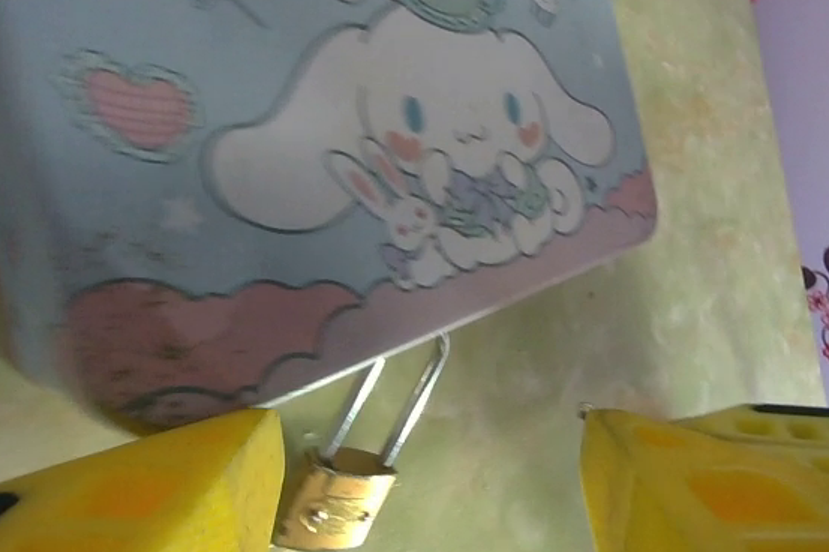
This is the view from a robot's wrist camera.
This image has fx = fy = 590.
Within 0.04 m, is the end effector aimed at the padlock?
no
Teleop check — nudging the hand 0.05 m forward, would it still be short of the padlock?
no
